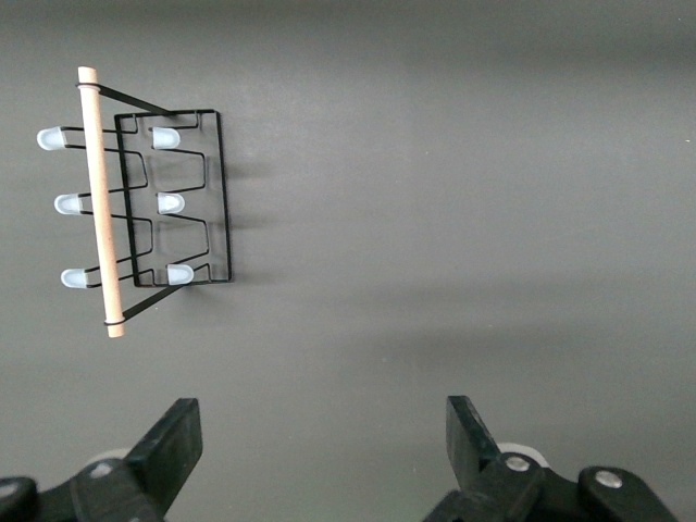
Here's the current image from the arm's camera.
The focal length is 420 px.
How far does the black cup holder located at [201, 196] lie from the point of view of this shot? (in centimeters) 56.1
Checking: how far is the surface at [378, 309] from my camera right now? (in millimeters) 588
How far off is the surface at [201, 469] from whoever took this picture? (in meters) 0.626
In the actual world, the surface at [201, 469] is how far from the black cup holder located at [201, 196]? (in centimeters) 40.3
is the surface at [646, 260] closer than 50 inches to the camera yes
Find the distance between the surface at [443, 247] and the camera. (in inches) 22.6
